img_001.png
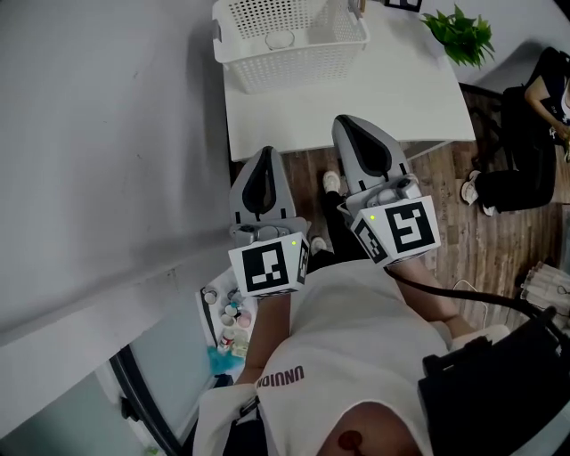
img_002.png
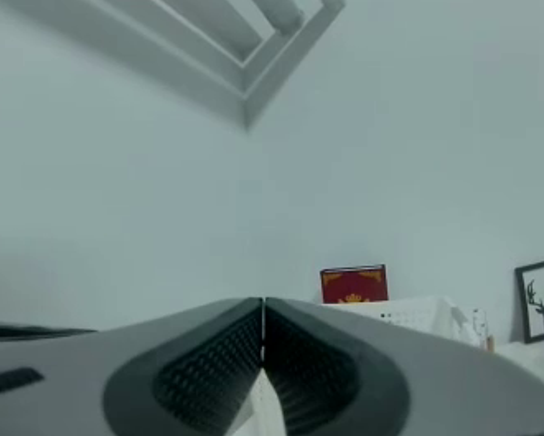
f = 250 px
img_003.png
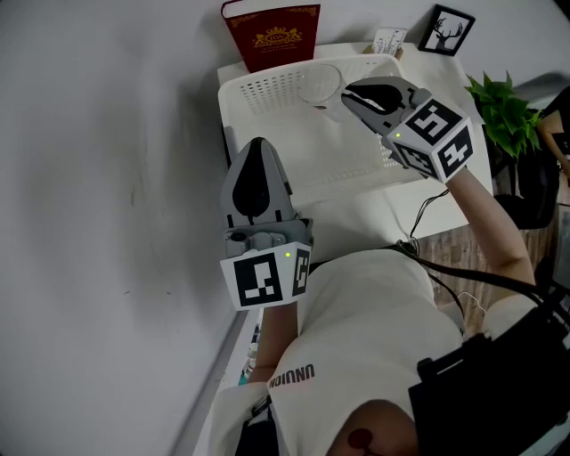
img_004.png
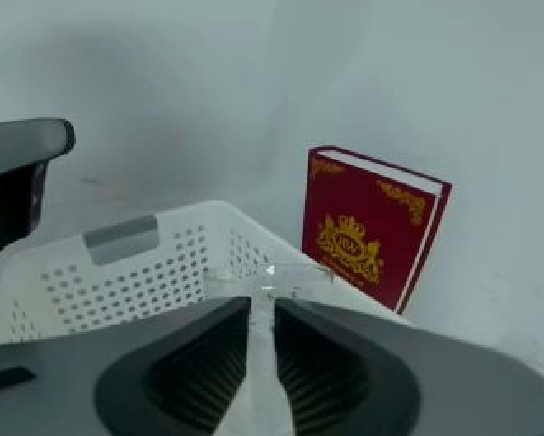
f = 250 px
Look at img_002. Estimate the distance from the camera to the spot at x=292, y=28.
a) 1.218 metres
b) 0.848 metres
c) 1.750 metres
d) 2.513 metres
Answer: b
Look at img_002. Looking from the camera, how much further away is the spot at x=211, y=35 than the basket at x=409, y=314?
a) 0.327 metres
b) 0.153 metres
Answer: a
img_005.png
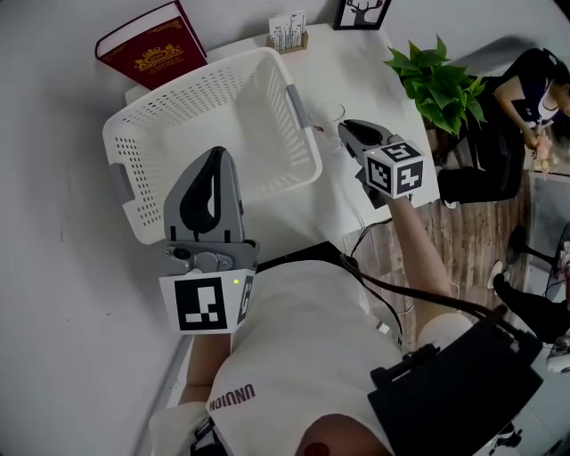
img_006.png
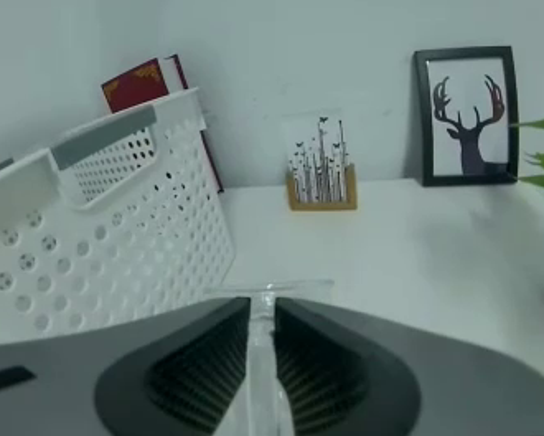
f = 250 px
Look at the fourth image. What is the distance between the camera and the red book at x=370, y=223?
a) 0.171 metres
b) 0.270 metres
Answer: b
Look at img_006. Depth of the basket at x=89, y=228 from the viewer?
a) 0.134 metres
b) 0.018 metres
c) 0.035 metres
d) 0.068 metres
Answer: a
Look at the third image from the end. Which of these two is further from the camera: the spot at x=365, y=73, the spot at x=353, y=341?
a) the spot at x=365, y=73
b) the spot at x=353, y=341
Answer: a
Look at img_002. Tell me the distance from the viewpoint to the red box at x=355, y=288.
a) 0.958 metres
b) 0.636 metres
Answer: b
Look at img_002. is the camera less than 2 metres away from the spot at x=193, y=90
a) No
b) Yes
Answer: b
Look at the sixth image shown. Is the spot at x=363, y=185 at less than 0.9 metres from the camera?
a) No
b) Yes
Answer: b
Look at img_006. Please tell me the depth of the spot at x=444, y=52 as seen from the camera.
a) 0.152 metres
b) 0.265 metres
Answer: b
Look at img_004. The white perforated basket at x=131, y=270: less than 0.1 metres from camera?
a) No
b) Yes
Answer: a
